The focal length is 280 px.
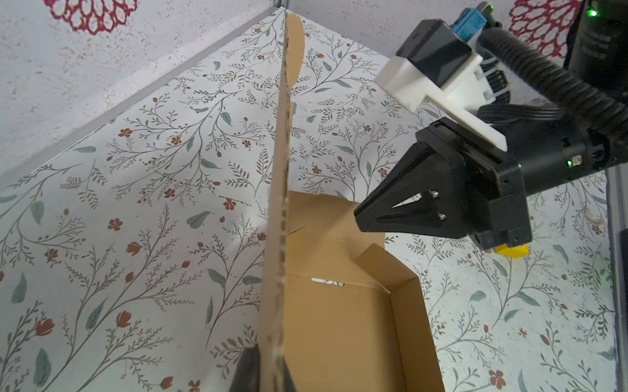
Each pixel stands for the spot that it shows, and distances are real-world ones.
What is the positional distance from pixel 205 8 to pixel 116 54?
20.4cm

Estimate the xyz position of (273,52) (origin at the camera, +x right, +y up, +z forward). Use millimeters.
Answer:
(-84, 264, 544)

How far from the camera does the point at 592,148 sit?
20.6cm

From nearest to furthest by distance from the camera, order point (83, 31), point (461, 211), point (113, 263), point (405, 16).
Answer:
point (461, 211) → point (113, 263) → point (83, 31) → point (405, 16)

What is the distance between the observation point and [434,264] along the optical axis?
38.4 cm

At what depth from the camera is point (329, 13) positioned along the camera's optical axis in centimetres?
70.3

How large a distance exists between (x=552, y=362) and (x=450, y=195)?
0.922ft

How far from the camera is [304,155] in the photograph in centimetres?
42.6

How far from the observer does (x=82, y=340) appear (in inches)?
9.01

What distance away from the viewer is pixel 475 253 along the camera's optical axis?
411mm

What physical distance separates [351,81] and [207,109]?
28.1cm

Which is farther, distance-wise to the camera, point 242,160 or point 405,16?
point 405,16

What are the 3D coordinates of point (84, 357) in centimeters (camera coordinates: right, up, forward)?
(-21.7, -14.5, 22.3)

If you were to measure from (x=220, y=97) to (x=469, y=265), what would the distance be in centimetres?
43.2

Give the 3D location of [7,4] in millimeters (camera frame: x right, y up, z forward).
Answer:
(-323, 192, 244)

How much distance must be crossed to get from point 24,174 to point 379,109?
0.55 metres

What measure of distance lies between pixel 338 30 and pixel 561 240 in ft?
1.94

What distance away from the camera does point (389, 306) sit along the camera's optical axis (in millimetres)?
334

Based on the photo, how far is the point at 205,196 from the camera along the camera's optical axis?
0.34 meters

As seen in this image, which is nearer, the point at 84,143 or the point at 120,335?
the point at 120,335

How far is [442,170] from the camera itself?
0.691ft

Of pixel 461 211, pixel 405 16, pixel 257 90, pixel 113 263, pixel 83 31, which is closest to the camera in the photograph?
pixel 461 211

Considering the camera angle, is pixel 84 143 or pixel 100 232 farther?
pixel 84 143
